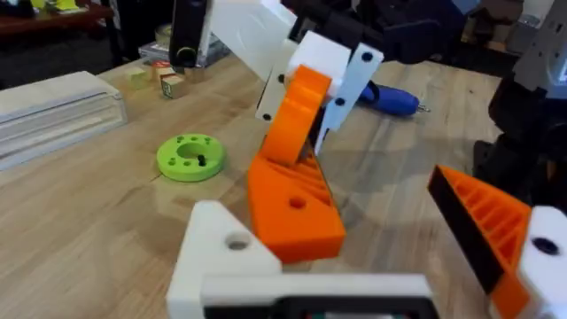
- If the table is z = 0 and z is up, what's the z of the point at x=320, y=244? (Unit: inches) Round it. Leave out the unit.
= 8
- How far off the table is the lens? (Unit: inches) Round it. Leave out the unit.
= 11
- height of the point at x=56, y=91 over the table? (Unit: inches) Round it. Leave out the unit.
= 2
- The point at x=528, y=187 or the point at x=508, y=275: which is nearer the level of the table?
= point at x=528, y=187
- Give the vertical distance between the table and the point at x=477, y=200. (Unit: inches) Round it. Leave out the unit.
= 8
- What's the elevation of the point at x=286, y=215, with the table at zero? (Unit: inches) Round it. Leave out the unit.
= 8
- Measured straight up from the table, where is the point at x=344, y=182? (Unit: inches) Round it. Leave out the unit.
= 0
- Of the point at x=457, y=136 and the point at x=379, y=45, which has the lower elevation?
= point at x=457, y=136
